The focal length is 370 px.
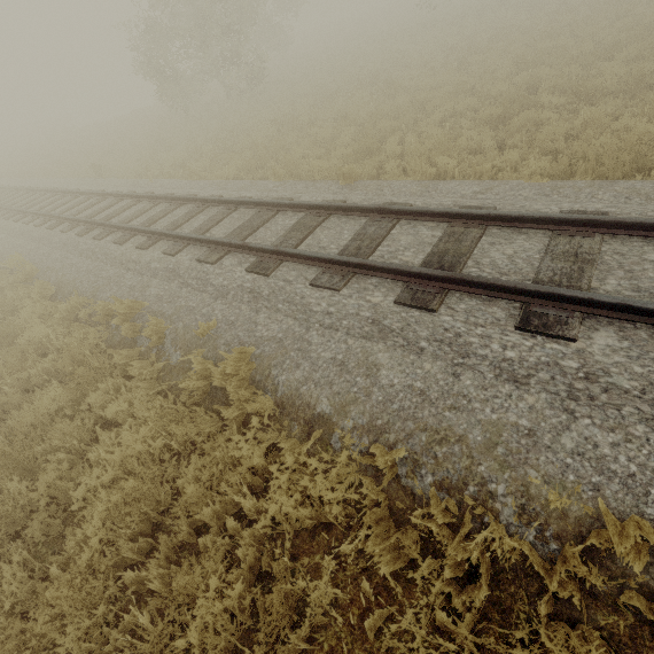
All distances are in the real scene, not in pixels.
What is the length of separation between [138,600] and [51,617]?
77 centimetres

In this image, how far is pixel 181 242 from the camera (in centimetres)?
758

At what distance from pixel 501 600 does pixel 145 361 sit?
528cm

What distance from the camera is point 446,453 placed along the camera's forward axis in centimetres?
345

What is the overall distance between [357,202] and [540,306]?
415cm

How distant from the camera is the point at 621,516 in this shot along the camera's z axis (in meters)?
2.79

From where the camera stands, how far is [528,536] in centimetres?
305

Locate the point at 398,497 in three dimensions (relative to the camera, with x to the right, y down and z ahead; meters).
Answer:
(0.67, 1.58, 3.54)

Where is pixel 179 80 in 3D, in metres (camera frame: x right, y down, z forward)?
(-7.93, -13.27, 18.89)

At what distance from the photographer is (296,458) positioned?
3.95 meters

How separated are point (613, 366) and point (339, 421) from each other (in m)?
2.62

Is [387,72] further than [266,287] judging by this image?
Yes

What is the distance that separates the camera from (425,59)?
16.7 metres

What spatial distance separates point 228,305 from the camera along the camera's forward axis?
585cm

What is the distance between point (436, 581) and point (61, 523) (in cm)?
419

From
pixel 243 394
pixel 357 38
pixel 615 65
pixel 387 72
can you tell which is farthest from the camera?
pixel 357 38

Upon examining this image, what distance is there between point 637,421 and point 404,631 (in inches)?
100

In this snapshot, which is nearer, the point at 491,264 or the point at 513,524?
the point at 513,524

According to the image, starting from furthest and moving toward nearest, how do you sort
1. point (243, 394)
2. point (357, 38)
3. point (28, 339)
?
1. point (357, 38)
2. point (28, 339)
3. point (243, 394)

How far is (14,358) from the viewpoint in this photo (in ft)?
20.4

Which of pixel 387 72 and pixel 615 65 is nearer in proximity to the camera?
pixel 615 65

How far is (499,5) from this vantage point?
22273mm
